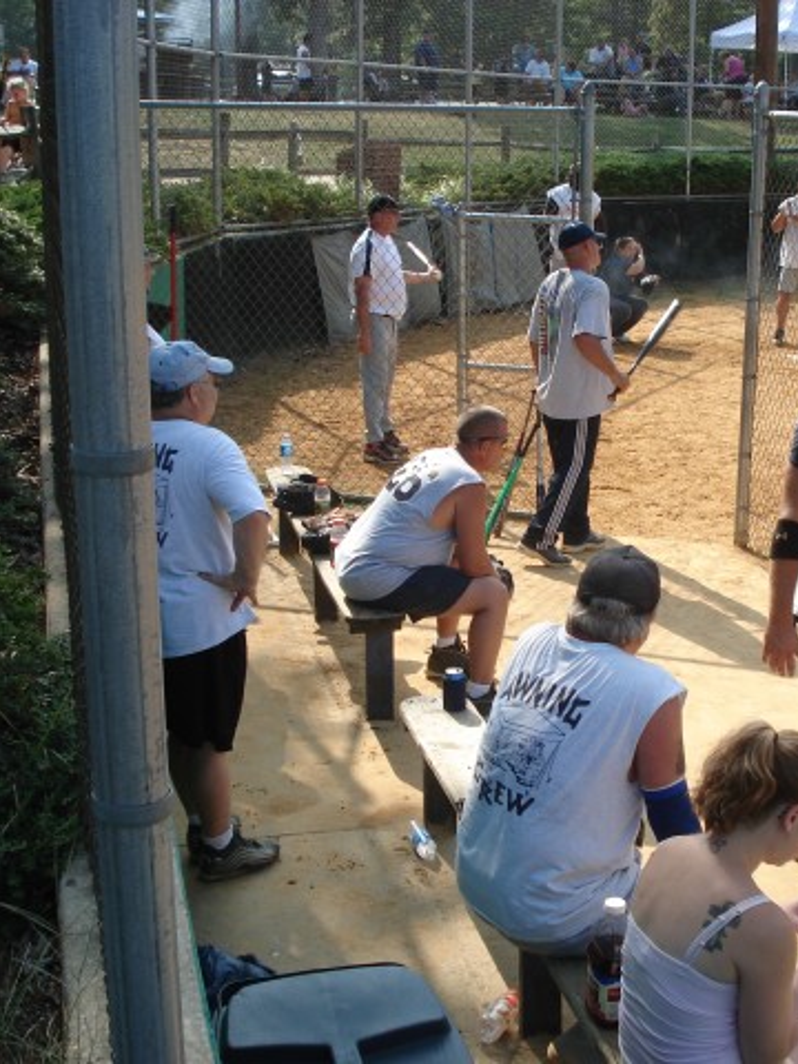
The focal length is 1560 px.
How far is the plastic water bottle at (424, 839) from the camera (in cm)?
525.8
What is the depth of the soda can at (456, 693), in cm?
548.4
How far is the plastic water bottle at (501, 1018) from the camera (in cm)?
425.4
